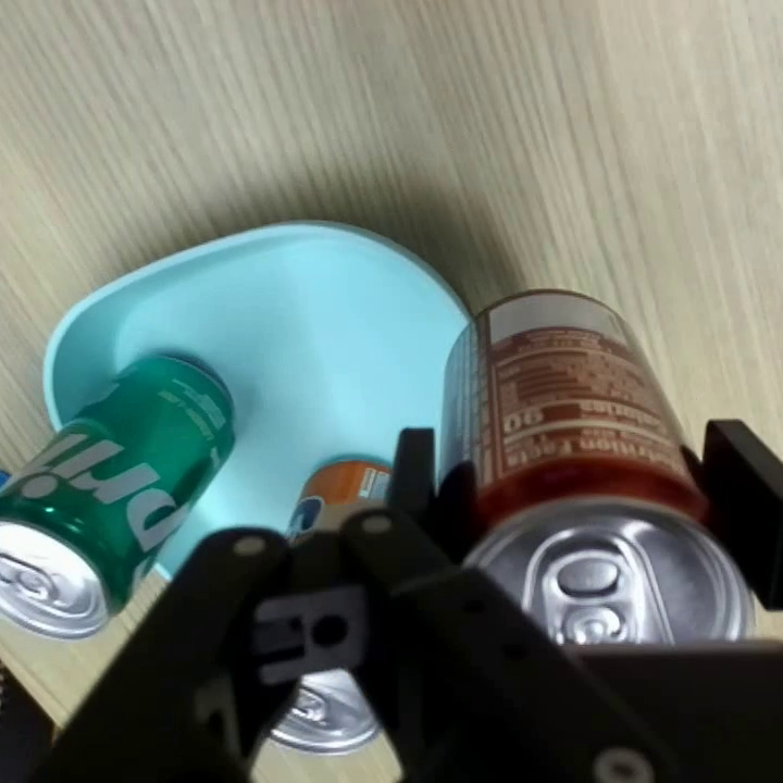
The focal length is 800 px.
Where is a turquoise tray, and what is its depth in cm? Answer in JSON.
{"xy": [303, 306], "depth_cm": 31.5}
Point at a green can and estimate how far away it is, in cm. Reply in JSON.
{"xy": [76, 523], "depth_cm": 25.6}
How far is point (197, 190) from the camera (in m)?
0.299
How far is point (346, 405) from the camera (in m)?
0.337
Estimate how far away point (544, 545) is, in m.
0.136
